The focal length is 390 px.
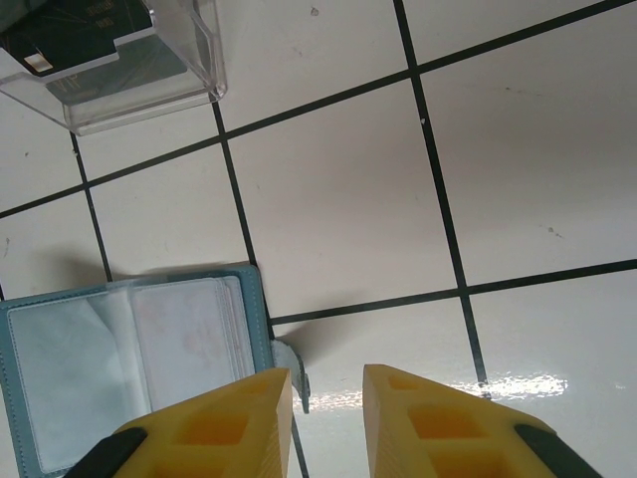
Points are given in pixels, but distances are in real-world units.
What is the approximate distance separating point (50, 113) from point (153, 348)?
14.8 centimetres

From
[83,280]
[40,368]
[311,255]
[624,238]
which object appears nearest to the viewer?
[624,238]

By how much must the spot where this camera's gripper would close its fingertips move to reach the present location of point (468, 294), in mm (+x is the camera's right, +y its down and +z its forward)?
(65, -12, 83)

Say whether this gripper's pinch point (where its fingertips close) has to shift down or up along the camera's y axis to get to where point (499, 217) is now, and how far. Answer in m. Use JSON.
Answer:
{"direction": "up", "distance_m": 0.045}

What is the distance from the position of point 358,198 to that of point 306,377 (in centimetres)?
9.7

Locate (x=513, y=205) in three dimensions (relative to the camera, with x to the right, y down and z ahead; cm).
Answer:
(8.3, -1.6, 16.6)

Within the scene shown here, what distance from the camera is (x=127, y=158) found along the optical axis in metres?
0.23

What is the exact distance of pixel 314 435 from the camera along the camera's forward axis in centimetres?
20.8

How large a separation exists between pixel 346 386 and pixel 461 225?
3.84 inches

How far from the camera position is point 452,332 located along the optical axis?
180 mm

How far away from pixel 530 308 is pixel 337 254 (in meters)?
0.09

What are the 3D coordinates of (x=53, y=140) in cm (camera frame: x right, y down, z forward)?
(-16.5, -6.4, 24.2)

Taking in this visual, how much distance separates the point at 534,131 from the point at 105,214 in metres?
0.23

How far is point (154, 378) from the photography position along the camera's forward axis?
225mm

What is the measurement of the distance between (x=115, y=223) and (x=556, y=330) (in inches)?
9.38

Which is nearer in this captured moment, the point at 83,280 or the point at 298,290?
the point at 298,290

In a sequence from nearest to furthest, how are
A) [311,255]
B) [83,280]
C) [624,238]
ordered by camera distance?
[624,238]
[311,255]
[83,280]

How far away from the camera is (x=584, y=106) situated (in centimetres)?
15.4

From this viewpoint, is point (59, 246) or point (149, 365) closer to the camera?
point (149, 365)

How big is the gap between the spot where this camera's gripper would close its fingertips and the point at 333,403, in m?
0.12

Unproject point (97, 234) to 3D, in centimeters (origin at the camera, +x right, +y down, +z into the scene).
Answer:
(-13.6, -0.5, 24.0)

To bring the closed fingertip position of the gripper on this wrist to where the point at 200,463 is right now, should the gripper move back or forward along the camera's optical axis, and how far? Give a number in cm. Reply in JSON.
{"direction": "back", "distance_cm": 3.6}

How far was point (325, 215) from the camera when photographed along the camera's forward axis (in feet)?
0.63

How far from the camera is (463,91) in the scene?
167 millimetres

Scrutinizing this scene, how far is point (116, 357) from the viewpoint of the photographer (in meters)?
0.23

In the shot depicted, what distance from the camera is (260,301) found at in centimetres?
20.5

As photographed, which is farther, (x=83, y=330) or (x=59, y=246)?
(x=59, y=246)
